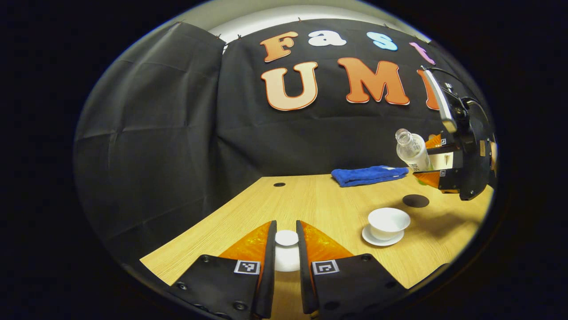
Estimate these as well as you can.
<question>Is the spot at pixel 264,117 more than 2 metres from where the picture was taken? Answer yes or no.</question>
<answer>No.</answer>
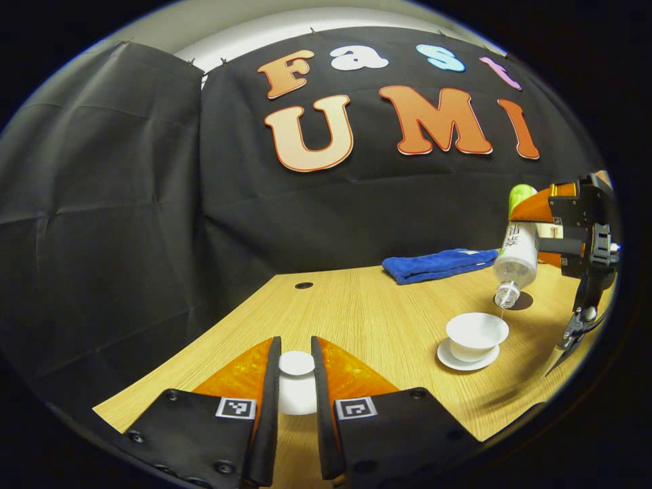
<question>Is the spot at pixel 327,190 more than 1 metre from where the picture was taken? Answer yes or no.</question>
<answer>No.</answer>
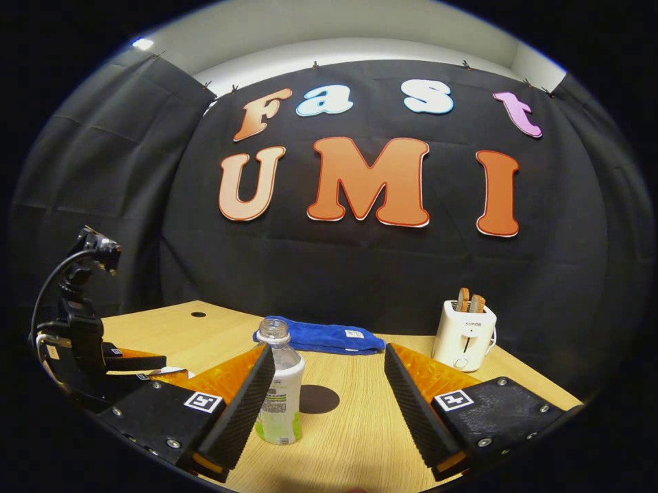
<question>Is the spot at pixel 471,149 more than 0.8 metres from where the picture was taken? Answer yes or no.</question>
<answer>No.</answer>
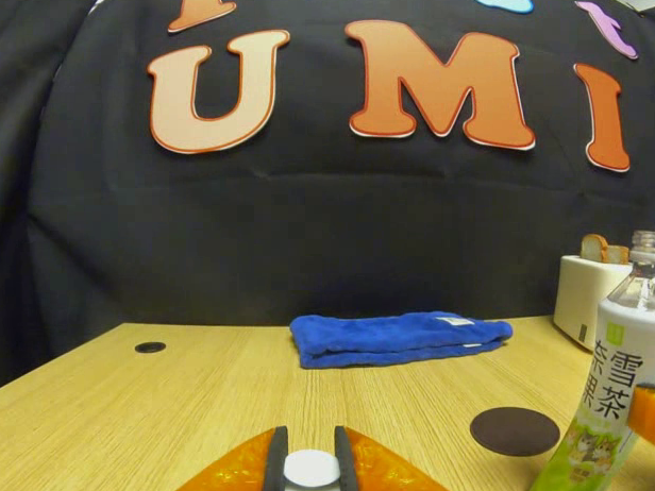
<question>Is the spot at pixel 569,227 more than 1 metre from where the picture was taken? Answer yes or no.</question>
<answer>No.</answer>
